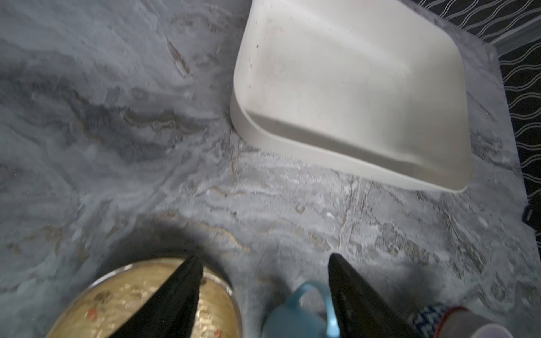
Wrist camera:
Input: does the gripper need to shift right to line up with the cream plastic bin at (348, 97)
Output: Yes.
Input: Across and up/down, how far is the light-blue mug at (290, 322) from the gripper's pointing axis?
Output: Right 2.6 cm; down 13.9 cm.
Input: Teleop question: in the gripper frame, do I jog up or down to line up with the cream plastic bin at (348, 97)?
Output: Up.
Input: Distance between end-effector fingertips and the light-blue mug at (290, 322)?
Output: 14.8 cm.
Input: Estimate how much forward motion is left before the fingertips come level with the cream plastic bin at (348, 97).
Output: 27.1 cm.
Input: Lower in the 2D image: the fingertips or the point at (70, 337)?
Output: The point at (70, 337).
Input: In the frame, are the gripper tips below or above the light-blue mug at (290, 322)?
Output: Above.
